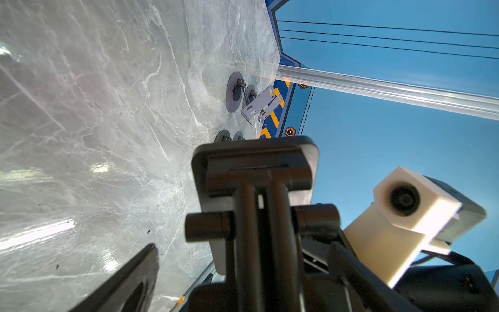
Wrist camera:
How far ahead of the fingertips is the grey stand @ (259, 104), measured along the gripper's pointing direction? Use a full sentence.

Along where the gripper points, the separation between its tips and the grey stand @ (259, 104) is 31.2 centimeters.

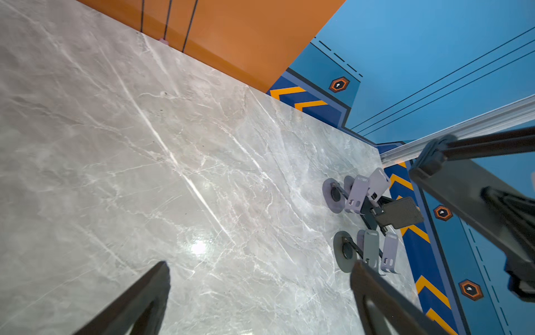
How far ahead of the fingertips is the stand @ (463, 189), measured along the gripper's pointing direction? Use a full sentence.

Along where the gripper points, the separation between its tips and the stand @ (463, 189) is 10.0 centimeters.

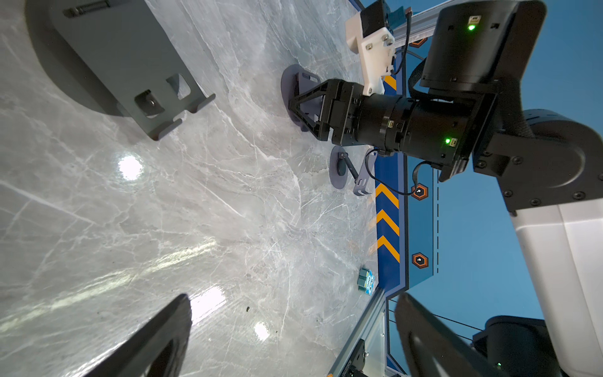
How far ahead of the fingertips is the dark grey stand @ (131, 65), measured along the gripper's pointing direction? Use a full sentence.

Along where the gripper points, the separation between its tips and the dark grey stand @ (131, 65) is 9.8 centimeters.

